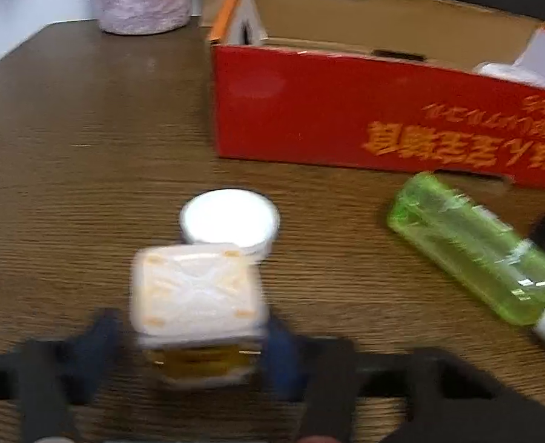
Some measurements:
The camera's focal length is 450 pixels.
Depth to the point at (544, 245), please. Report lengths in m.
0.220 m.
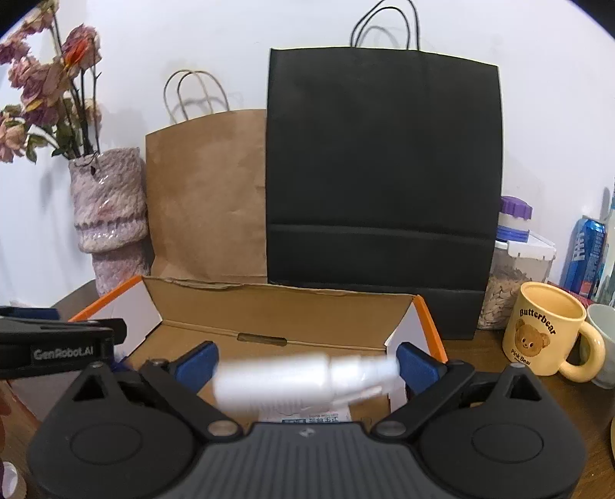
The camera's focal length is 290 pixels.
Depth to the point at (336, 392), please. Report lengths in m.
0.124 m.
